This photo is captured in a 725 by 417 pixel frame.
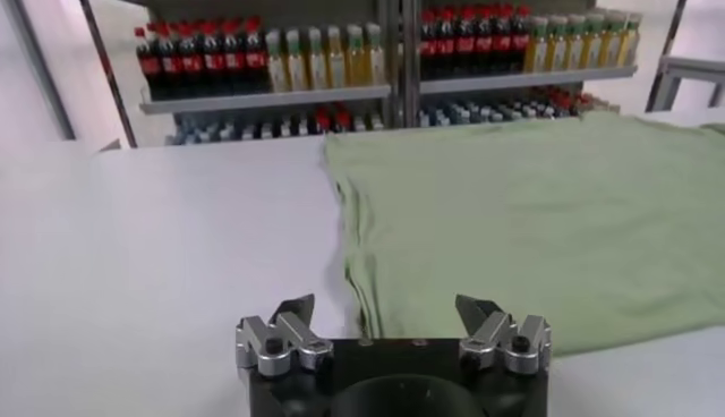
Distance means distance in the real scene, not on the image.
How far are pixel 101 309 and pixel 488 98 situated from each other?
165.3cm

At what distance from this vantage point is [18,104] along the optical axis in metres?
1.698

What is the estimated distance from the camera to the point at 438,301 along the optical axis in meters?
0.283

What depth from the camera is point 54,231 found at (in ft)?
1.280

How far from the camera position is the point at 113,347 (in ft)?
0.829

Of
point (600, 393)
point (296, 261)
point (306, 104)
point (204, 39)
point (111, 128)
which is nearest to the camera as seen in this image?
point (600, 393)

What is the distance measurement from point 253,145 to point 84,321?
1.215 feet

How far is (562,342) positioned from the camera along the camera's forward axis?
24.8cm

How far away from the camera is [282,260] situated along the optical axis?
0.333 m

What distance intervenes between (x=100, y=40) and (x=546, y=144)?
1.274 m

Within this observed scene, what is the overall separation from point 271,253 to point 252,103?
43.49 inches

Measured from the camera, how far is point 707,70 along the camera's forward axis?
111.3 centimetres

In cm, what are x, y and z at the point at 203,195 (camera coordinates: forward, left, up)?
(44.9, 19.7, 2.0)

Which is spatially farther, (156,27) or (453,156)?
(156,27)

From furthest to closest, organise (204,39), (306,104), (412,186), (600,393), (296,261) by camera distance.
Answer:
(306,104) > (204,39) > (412,186) > (296,261) > (600,393)

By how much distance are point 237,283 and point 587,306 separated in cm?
27.3

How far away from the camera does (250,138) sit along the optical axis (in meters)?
1.382

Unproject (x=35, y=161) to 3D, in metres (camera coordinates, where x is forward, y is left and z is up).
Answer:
(0.578, 0.519, 0.080)

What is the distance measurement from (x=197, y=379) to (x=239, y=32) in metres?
1.292

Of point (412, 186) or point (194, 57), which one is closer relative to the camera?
point (412, 186)

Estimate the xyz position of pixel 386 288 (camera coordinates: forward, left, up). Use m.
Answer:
(0.295, -0.016, -0.060)

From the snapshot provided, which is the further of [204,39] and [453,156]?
[204,39]

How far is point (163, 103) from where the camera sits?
126.5cm
